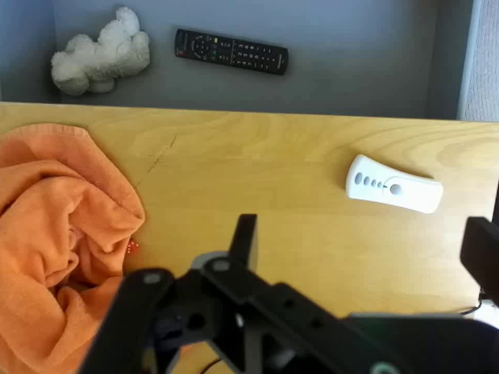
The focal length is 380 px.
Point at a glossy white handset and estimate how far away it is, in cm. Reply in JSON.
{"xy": [410, 190], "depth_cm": 53.0}
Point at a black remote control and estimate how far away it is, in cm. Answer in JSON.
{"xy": [232, 52], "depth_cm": 70.4}
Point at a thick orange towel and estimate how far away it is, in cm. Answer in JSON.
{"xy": [20, 223], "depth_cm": 46.5}
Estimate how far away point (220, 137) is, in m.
0.54
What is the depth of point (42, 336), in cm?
47.2
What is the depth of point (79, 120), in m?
0.53
